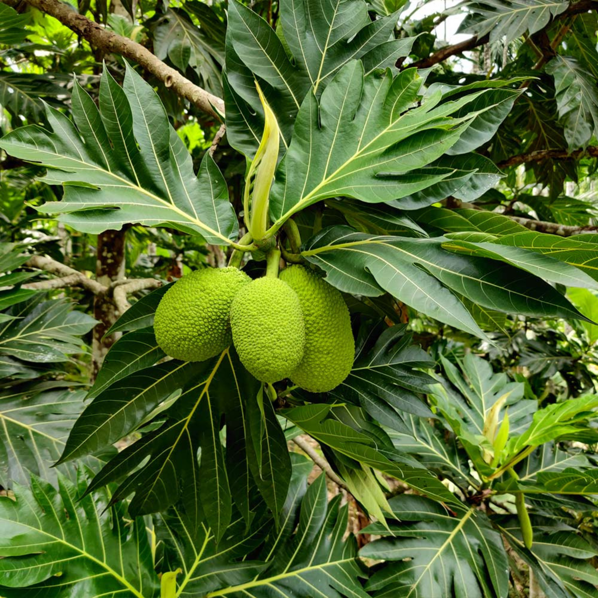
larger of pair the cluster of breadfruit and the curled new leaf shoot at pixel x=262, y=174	the cluster of breadfruit
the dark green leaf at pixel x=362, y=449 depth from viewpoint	41 in
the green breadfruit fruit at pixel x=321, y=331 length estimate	7 in
